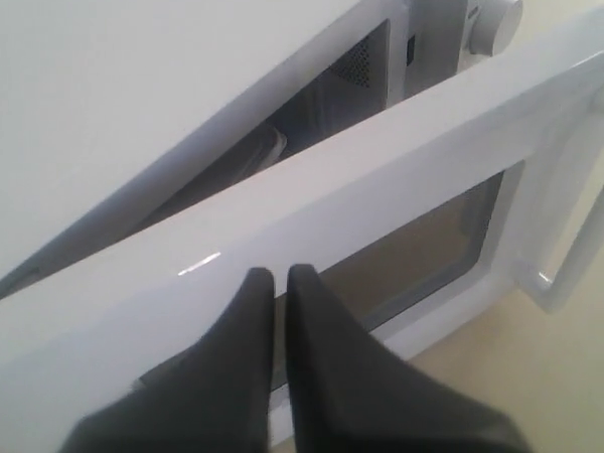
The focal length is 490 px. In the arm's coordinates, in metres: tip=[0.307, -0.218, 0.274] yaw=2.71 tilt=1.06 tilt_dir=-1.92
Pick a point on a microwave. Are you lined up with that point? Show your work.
Microwave: at (186, 130)
Spot straight below the gripper: (303, 379)
Offset right in the picture ≈ -0.053 m
Offset up in the picture ≈ 0.119 m
Picture right, in the arm's axes = (cos(yaw), sin(yaw)) = (cos(2.71), sin(2.71)) = (-0.908, 0.418)
Picture up, in the arm's axes = (-sin(yaw), cos(yaw)) = (-0.418, -0.908)
Move = offset right × picture right + offset up × picture up = -0.053 × (-0.908, 0.418) + 0.119 × (-0.418, -0.908) = (-0.002, -0.130) m
New position = tip + move = (0.307, -0.218) + (-0.002, -0.130) = (0.305, -0.348) m
Length of the move = √((-0.002)² + (-0.130)²) = 0.130 m
Lined up (within 0.02 m)? 0.130 ≥ 0.02, so no
